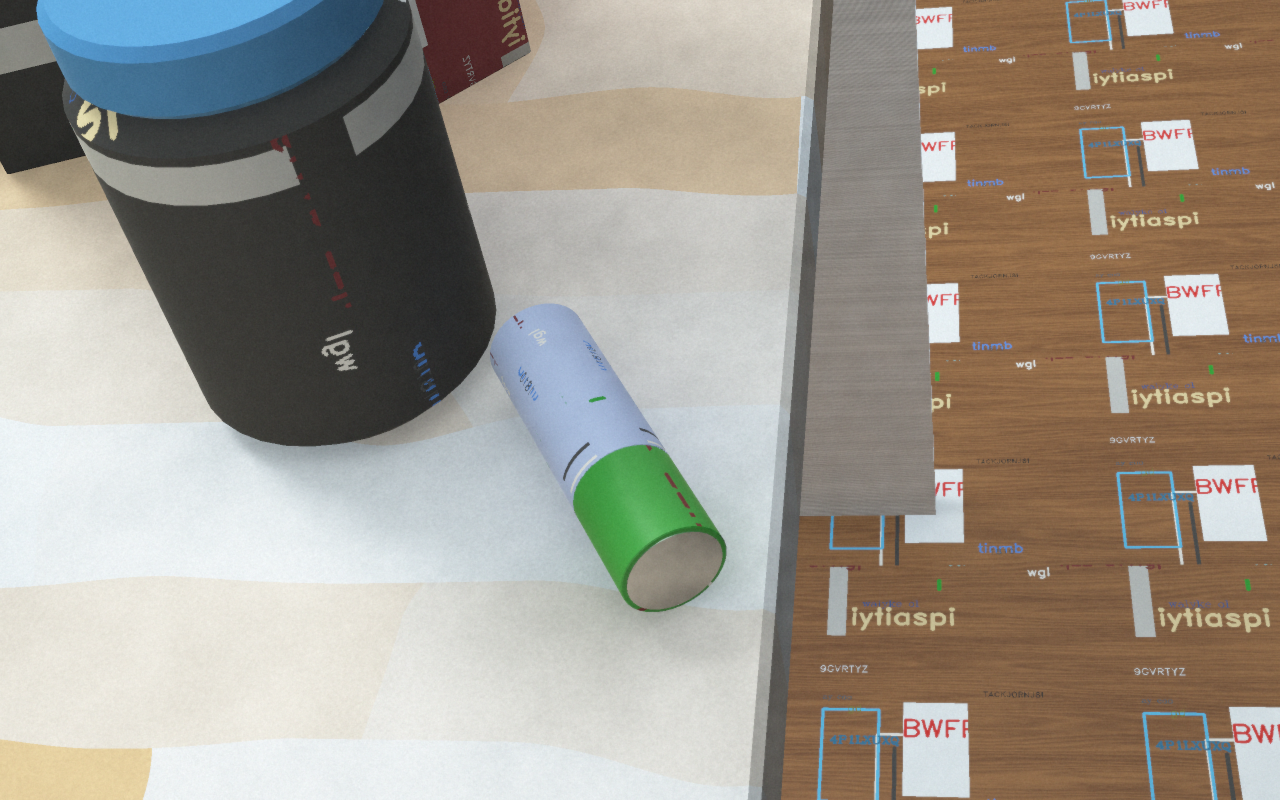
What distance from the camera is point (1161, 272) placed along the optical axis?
164.9 cm

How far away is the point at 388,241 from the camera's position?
1.024ft

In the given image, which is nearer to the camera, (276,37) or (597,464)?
(276,37)

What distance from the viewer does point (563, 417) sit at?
31.4cm

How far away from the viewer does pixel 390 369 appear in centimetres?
32.9

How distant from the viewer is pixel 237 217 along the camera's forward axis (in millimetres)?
295

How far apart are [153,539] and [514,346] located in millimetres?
84

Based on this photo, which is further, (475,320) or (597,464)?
(475,320)

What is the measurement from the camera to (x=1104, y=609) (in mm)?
1379

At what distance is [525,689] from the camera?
0.295 metres

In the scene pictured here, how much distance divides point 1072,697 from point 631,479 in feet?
3.635

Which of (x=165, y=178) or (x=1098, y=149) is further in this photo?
(x=1098, y=149)

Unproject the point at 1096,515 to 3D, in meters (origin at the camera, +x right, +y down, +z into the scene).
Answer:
(0.403, 0.102, 1.449)

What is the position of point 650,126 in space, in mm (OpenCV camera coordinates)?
(3, -68, 408)

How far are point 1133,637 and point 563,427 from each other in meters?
1.141

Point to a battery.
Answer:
[607, 460]

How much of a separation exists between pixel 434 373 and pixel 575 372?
3.4 cm

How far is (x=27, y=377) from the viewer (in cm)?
37.8
